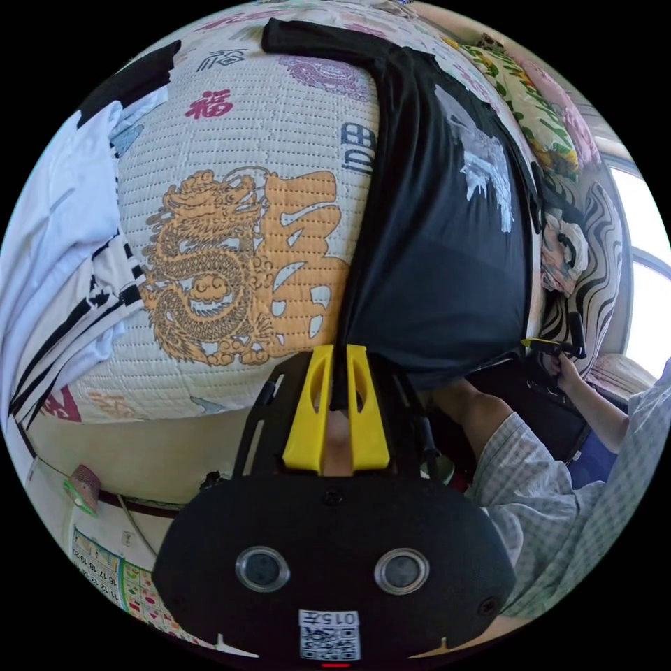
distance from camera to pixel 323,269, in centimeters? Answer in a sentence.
Measured from the camera, pixel 323,269 is 17.3 centimeters away.
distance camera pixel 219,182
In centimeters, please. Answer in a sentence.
The z-distance from the camera to pixel 219,182 is 11.7 centimeters.
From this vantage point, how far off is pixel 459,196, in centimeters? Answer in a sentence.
The camera is separated from pixel 459,196 by 20.2 centimeters.
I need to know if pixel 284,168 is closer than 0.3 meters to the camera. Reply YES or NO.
YES
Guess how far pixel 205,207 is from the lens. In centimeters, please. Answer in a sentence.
The estimated depth of pixel 205,207 from the camera is 12.0 centimeters.
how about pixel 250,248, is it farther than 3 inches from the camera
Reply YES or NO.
YES
